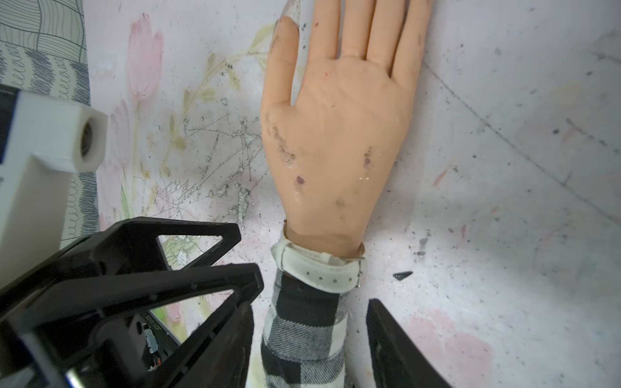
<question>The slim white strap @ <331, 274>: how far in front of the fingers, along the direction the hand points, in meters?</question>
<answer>That'd be 0.021 meters.</answer>
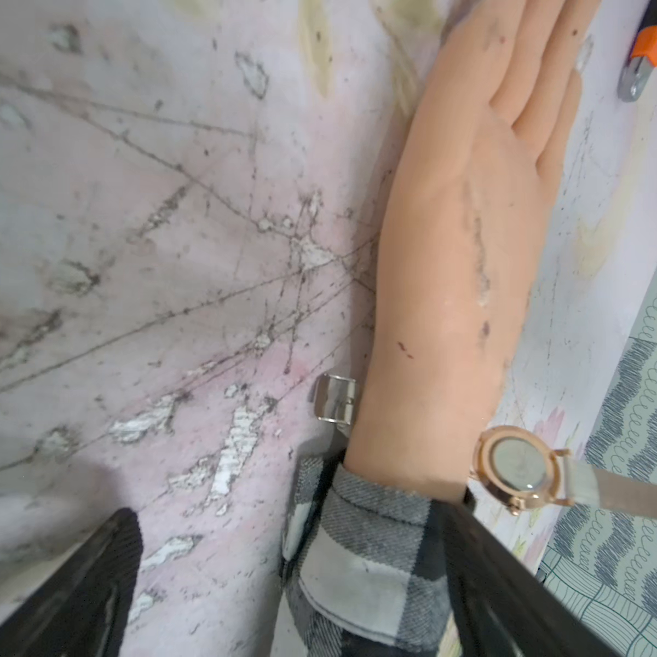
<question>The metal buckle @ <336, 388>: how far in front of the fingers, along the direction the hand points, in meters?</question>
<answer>That'd be 0.055 meters.</answer>
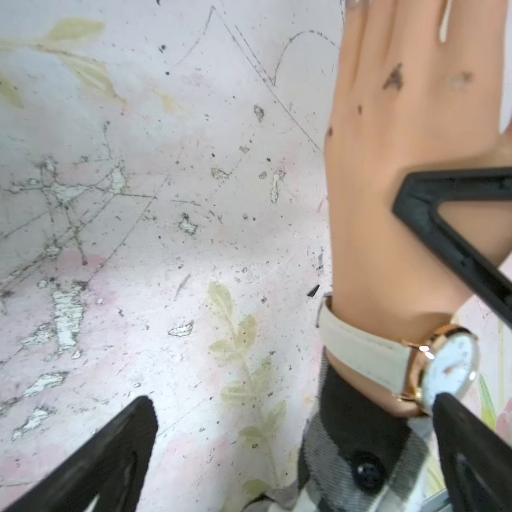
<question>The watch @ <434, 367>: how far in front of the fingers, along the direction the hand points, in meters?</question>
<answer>That'd be 0.017 meters.</answer>
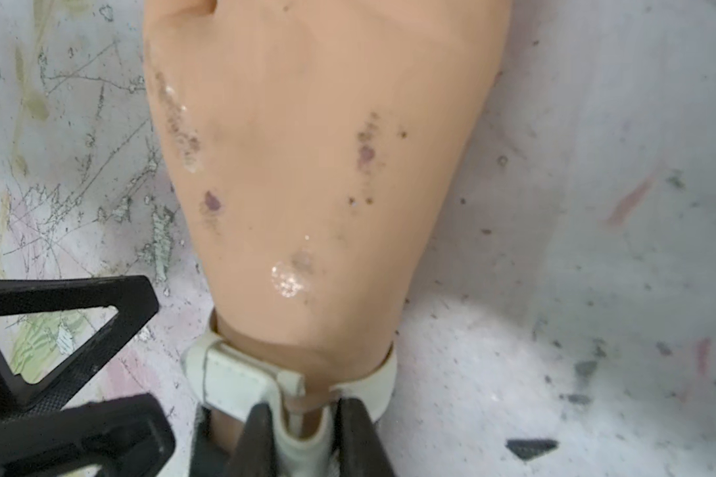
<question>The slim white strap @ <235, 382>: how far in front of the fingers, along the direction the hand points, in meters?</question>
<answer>That'd be 0.007 meters.</answer>
